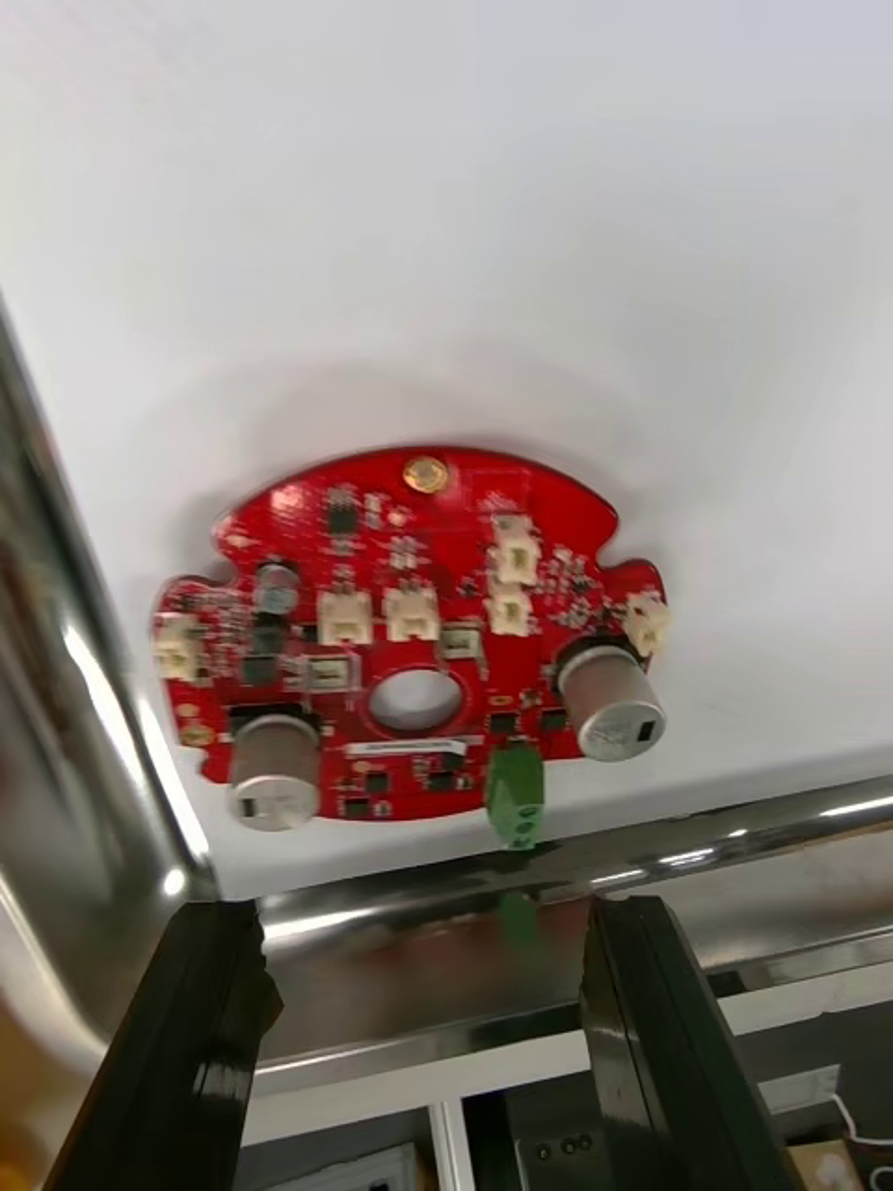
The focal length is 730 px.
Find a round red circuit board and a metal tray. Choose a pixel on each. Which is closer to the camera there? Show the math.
Round red circuit board: at (413, 642), depth: about 13.2 cm
Metal tray: at (559, 871), depth: about 17.0 cm
Compare the depths: 13.2 < 17.0
Closer: round red circuit board
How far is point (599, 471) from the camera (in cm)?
13.2
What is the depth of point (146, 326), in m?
0.112
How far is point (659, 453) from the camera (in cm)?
13.2
